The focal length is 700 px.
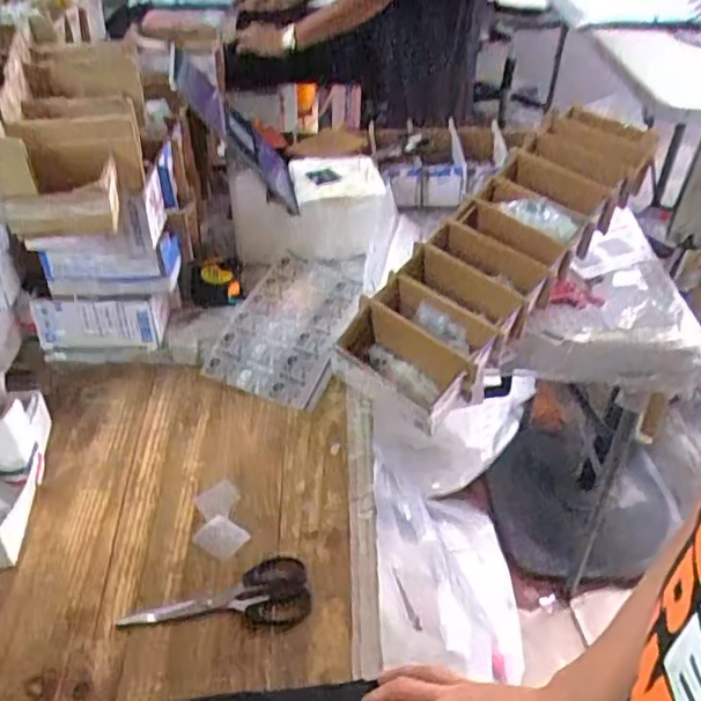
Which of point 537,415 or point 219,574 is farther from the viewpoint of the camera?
point 537,415

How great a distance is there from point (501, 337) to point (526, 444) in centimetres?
95.9

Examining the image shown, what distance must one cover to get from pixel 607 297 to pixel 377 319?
1.334 ft

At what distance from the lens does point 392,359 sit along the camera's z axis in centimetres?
91.5

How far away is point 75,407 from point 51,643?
299mm

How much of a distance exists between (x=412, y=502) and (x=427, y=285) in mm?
404

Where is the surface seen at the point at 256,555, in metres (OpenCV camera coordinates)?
(-0.101, 0.221, 0.754)

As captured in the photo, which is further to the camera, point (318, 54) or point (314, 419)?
point (318, 54)

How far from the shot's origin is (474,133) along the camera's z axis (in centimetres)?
130.4

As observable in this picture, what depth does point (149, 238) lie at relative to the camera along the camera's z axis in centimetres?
82.7

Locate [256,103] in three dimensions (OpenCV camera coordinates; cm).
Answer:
(-19.0, -49.7, 141.3)

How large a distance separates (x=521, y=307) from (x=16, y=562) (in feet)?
2.147

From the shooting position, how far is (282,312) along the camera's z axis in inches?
40.15

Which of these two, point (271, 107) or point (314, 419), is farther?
point (271, 107)

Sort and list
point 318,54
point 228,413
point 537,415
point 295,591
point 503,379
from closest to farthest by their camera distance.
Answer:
point 295,591 < point 228,413 < point 503,379 < point 318,54 < point 537,415

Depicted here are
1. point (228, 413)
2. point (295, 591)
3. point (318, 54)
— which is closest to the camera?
point (295, 591)

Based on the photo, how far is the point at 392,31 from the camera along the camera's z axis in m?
1.288

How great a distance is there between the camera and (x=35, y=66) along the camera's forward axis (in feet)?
2.652

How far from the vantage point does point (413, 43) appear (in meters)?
1.376

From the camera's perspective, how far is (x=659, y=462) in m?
1.899

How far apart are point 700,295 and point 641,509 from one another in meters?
0.589

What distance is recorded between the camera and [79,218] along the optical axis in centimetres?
69.8

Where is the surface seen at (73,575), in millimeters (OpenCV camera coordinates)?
(-283, 230, 718)
